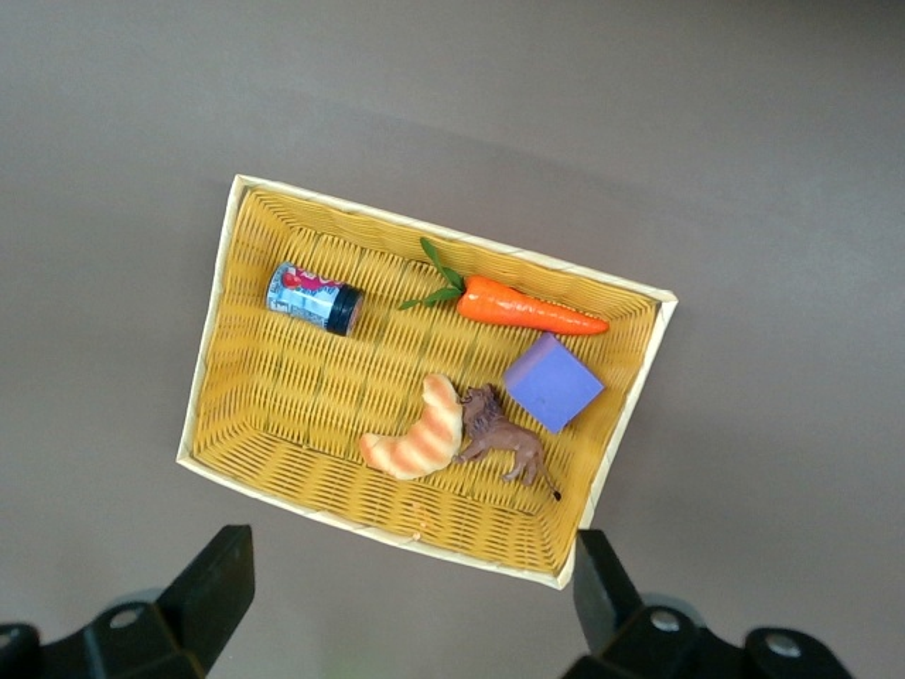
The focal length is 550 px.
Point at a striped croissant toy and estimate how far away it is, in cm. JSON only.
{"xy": [410, 456], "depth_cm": 52.2}
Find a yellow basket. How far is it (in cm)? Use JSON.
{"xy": [287, 392], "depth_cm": 55.6}
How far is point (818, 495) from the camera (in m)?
0.54
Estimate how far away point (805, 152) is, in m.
0.49
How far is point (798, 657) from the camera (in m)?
0.09
